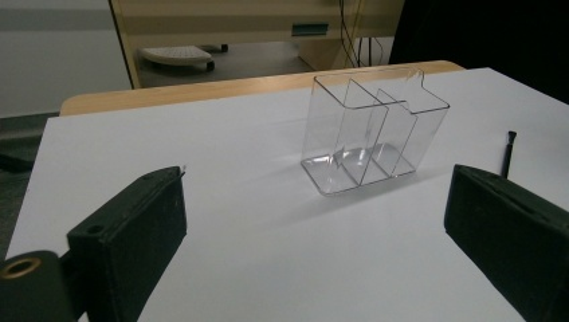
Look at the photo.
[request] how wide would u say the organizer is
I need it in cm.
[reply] 13.3 centimetres
